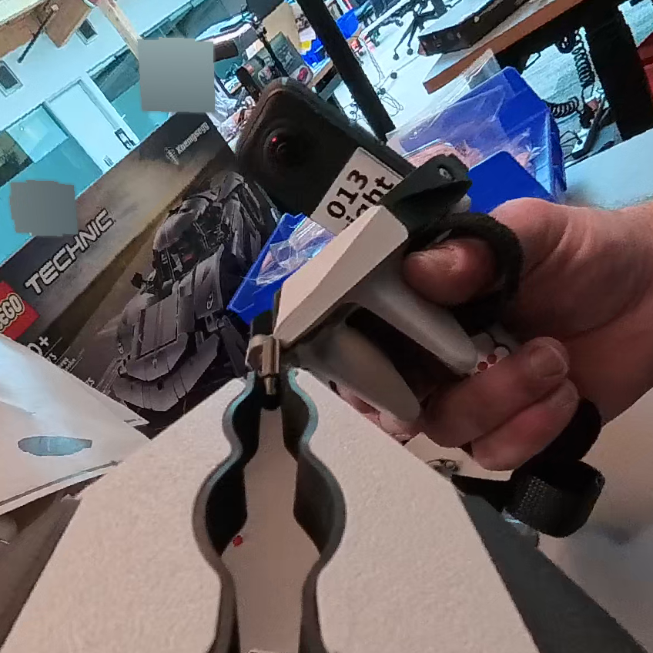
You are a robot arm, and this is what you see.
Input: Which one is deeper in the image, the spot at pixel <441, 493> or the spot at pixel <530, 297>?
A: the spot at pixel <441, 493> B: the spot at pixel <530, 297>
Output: B
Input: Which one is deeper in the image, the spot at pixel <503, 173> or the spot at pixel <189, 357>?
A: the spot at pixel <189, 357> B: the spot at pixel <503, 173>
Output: A
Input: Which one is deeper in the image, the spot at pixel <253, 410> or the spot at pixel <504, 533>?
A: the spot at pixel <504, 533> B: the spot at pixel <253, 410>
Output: B
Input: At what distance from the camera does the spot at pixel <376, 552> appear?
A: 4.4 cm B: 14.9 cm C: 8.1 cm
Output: C
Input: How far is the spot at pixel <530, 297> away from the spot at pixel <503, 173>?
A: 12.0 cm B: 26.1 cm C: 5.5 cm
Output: B
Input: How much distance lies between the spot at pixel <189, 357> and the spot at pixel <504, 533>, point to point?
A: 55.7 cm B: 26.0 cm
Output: A
